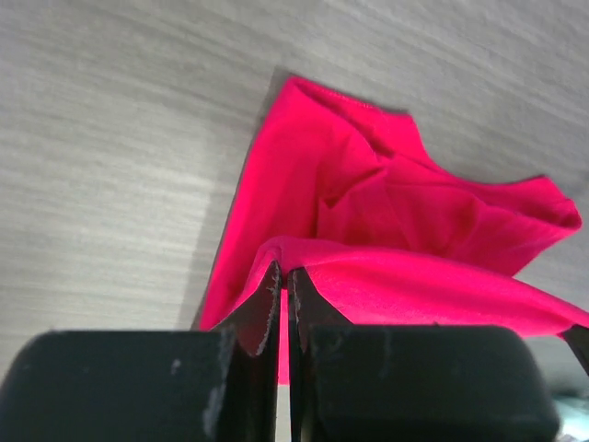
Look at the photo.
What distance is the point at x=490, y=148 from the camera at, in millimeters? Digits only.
240
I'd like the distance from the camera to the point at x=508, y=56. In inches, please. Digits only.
8.1
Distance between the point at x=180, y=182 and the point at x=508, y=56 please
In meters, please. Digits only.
0.202
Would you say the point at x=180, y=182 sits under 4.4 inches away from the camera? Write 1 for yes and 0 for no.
0
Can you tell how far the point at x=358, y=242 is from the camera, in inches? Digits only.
9.4
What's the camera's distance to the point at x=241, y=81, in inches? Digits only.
7.2
